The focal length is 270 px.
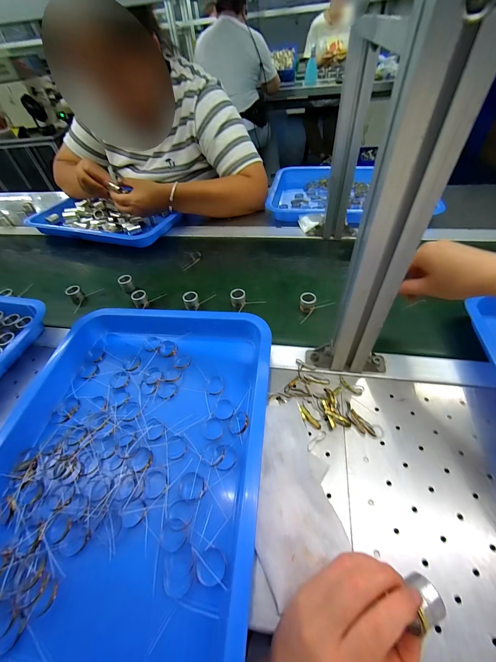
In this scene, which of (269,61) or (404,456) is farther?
(269,61)

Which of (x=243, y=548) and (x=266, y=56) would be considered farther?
(x=266, y=56)

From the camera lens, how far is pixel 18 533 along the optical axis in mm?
261

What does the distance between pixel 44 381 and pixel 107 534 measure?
0.202m

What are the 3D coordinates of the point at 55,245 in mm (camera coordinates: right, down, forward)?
(-466, -207, 652)

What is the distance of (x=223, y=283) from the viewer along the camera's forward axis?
1.616 feet

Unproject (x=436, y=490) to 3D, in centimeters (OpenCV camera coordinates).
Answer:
(18.8, 15.9, 26.7)

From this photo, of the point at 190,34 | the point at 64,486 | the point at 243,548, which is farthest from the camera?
the point at 190,34

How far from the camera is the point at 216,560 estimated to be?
24.1 cm

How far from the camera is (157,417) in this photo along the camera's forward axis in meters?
0.329

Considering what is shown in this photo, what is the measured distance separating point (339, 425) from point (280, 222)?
1.596ft

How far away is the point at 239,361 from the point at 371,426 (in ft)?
0.587

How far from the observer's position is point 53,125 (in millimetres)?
1799

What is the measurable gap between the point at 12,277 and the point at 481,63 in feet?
2.384

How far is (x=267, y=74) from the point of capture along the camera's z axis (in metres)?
1.619

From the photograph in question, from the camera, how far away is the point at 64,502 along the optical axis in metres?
0.279

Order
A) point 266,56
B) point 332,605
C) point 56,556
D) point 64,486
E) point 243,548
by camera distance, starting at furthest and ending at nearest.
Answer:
point 266,56, point 64,486, point 56,556, point 243,548, point 332,605

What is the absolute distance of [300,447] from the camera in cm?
29.1

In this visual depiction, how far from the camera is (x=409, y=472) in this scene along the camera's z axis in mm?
280

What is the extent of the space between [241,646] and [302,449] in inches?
5.99

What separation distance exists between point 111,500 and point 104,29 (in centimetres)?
74.3

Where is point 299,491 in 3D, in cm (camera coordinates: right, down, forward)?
(5.1, 15.9, 26.7)

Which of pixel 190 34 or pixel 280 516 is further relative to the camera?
pixel 190 34
